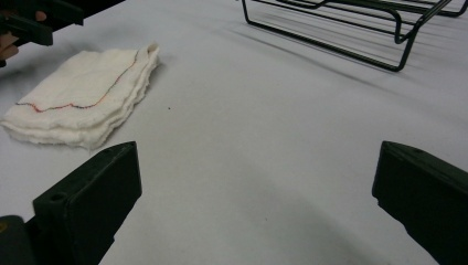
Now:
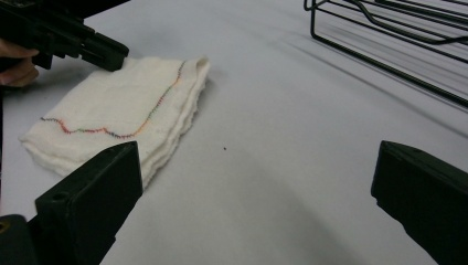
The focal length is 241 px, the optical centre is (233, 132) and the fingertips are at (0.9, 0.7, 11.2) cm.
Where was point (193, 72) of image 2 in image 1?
[145, 56]
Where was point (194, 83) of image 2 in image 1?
[146, 64]
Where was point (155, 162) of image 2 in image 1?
[111, 122]
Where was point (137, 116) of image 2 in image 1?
[98, 92]
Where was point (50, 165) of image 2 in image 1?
[24, 136]
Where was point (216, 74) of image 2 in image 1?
[167, 58]
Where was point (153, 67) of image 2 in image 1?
[114, 57]
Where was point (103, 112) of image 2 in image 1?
[70, 92]
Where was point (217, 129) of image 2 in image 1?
[165, 96]
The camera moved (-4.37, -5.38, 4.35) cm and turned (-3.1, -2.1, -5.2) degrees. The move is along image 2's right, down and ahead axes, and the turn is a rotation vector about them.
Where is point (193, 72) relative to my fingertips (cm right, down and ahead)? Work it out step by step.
In image 1: (145, 56)
Lens distortion: small
Without the rotation = (145, 56) rotated by (3.1, 2.1, 5.2) degrees = (161, 35)
Parallax in y = 35 - 72 = -37 px
Pixels from centre = 35 - 132 = -97 px
Depth = (focal length * move down - pixels from centre * move ahead) / parallax = (241 * (-5.38) - (-97) * 4.35) / (-37) = (-1296.58 - (-421.95)) / (-37) = -874.63 / (-37) = 23.6 cm
Right of the camera = (x - centre x) * depth / focal length = (193 - 233) * 23.6 / 241 = -3.9 cm
Down from the camera = (y - centre y) * depth / focal length = (72 - 132) * 23.6 / 241 = -5.9 cm
From the fingertips = (right, down, depth) - fingertips = (-3.9, -5.9, 23.6) - (0.9, 0.7, 11.2) = (-4.8, -6.6, 12.4) cm
Would closing now pinch that exact spot? no
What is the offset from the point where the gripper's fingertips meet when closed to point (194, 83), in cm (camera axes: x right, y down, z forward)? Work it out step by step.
In image 1: (146, 64)
Lens distortion: small
Without the rotation = (146, 64) rotated by (3.1, 2.1, 5.2) degrees = (162, 43)
Parallax in y = 43 - 83 = -40 px
Pixels from centre = 43 - 132 = -89 px
Depth = (focal length * move down - pixels from centre * move ahead) / parallax = (241 * (-5.38) - (-89) * 4.35) / (-40) = (-1296.58 - (-387.15)) / (-40) = -909.43 / (-40) = 22.7 cm
Right of the camera = (x - centre x) * depth / focal length = (194 - 233) * 22.7 / 241 = -3.7 cm
Down from the camera = (y - centre y) * depth / focal length = (83 - 132) * 22.7 / 241 = -4.6 cm
From the fingertips = (right, down, depth) - fingertips = (-3.7, -4.6, 22.7) - (0.9, 0.7, 11.2) = (-4.6, -5.3, 11.5) cm
Would closing now pinch that exact spot? no
